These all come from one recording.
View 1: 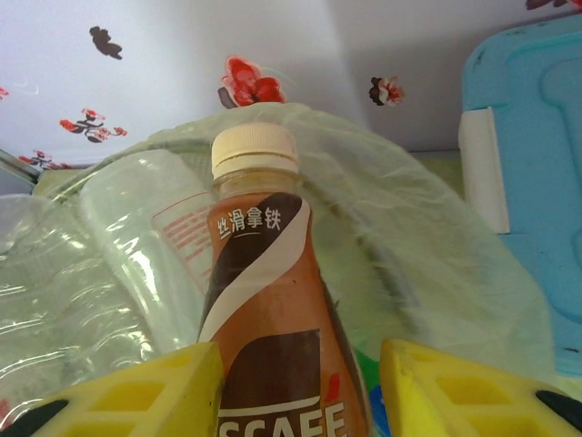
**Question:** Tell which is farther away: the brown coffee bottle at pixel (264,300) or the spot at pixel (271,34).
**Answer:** spot at pixel (271,34)

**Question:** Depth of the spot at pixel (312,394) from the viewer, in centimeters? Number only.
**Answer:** 8.7

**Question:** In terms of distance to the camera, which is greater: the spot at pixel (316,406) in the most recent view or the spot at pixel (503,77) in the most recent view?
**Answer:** spot at pixel (503,77) in the most recent view

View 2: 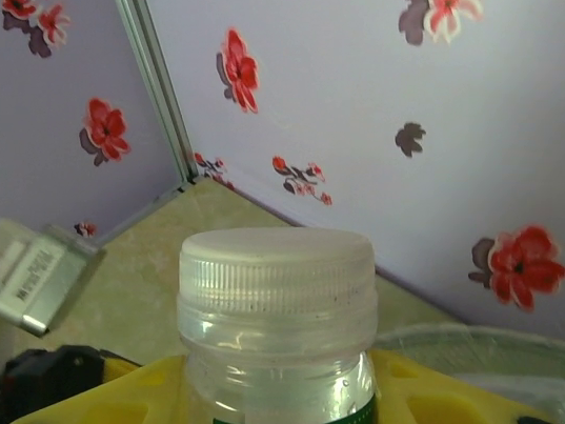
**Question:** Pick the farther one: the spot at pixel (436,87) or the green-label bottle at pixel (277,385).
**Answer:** spot at pixel (436,87)

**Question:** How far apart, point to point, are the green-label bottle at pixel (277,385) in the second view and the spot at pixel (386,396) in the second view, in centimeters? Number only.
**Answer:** 1.9

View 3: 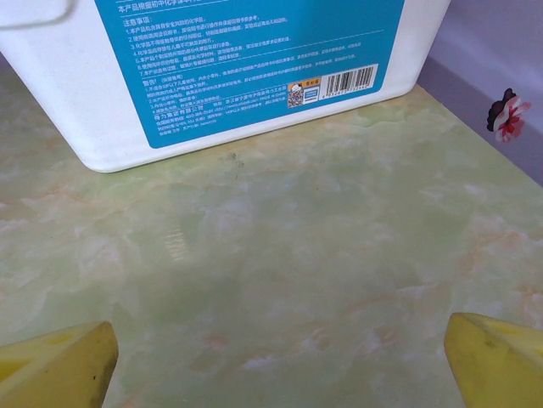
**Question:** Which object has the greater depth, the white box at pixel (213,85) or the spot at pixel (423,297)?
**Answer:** white box at pixel (213,85)

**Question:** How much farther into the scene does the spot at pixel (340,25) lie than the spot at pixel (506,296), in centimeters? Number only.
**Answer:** 4.1

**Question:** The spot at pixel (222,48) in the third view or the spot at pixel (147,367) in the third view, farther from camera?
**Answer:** spot at pixel (222,48) in the third view

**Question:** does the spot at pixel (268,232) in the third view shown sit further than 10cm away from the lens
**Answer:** Yes.

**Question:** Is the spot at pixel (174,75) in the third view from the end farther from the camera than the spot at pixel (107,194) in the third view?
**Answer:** Yes.

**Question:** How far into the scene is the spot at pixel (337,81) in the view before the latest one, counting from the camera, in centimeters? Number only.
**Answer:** 46.2

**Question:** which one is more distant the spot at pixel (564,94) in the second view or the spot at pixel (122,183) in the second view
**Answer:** spot at pixel (122,183) in the second view

